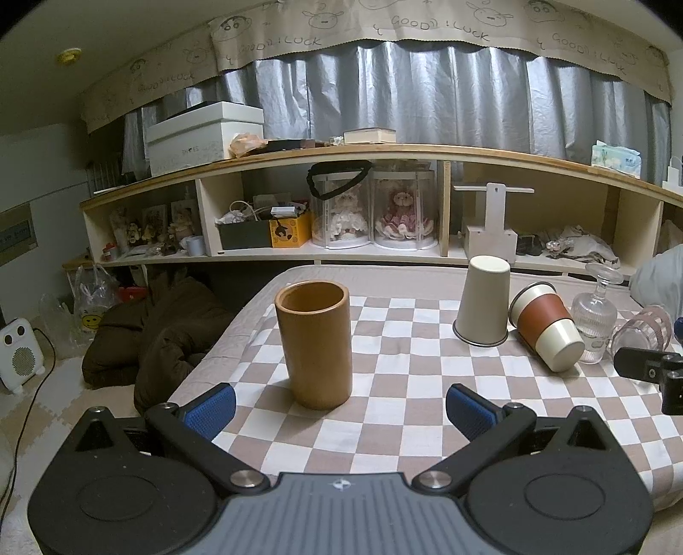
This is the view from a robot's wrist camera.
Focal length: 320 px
[request] In the robot's view, is the tan cup at (314, 316) wider than 3 cm? Return a boolean.
[reply] true
[request] In the photo, does the tan cup at (314, 316) lie right or left of the beige paper cup at (480, 324)?
[reply] left
[request] The tan cup at (314, 316) stays put; to reach it, must the beige paper cup at (480, 324) move farther from the camera or closer to it?
[reply] closer
